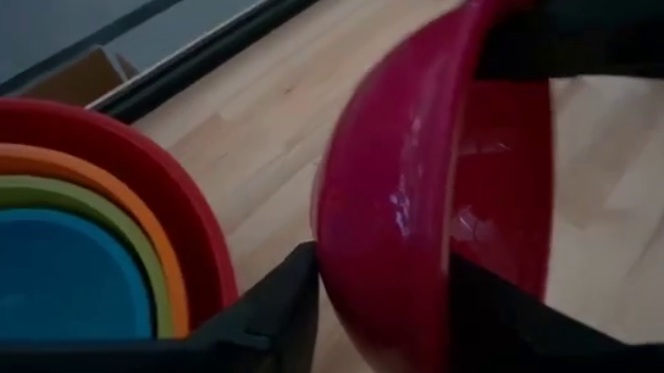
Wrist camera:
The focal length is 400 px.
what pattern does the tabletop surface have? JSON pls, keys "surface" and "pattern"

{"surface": "tabletop", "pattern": "light wood grain in joined strips"}

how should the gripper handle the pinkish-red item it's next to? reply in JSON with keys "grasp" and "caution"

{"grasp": "pinch the wall near the rim", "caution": "grip firmly but gently, the surface is smooth and could slip"}

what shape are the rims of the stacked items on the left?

They're round, nested one inside another.

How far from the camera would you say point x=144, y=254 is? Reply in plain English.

Estimated at 20.8cm.

